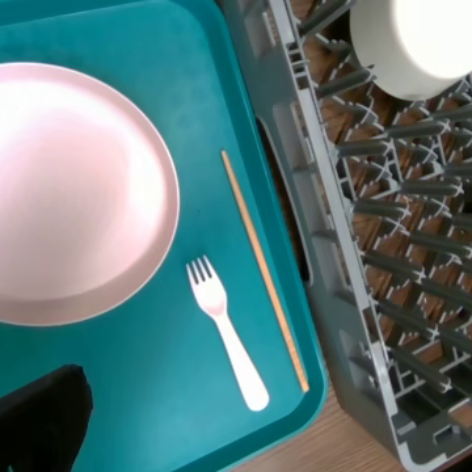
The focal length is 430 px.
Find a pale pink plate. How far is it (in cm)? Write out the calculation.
Location: (32, 184)
Edges: (30, 63), (30, 324)
Span in the image = 324 − 63 = 261 px
Real span ≈ 18.6 cm
Depth = focal length × real span / span in the image = 430 × 18.6 / 261 = 30.6 cm
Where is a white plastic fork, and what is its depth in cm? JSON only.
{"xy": [206, 283], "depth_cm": 36.3}
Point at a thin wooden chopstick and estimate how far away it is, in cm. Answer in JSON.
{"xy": [230, 169], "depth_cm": 36.1}
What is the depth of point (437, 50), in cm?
31.0
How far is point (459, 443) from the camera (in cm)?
36.1
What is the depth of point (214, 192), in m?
0.36
